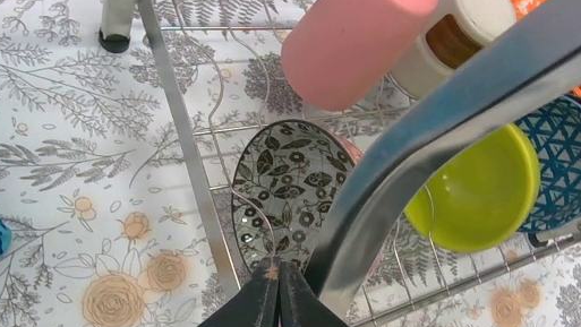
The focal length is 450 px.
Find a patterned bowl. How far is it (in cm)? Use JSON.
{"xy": [287, 184], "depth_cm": 26.7}
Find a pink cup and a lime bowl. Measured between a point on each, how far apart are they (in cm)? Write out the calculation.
Pink cup: at (358, 23), depth ≈ 28.6 cm
Lime bowl: at (479, 190), depth ≈ 32.6 cm
Offset across the image ≈ 14.3 cm
Depth offset = 32.6 - 28.6 = 4.0 cm
Distance = sqrt(offset across the image^2 + depth offset^2) = sqrt(14.3^2 + 4.0^2) = 14.8 cm
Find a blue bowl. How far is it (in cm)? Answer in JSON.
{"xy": [570, 162], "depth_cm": 34.3}
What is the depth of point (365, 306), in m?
0.376
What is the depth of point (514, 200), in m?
0.298
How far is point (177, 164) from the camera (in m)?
0.343
